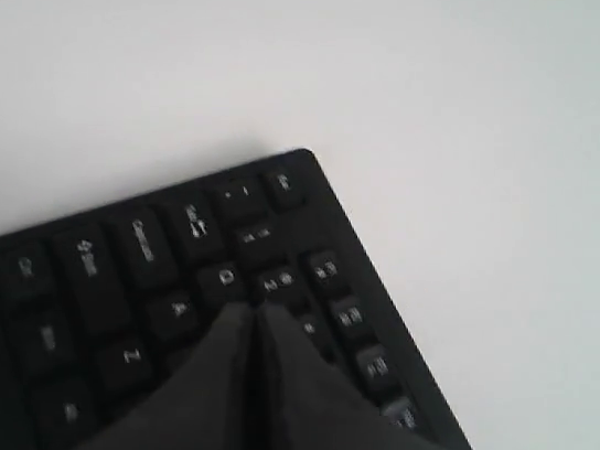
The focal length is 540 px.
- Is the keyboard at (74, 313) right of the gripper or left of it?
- left
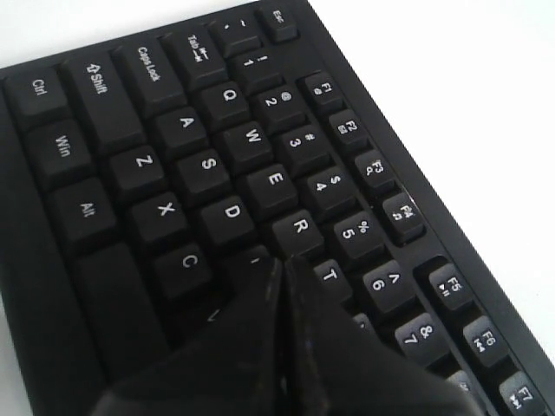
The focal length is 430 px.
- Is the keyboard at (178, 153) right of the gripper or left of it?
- left
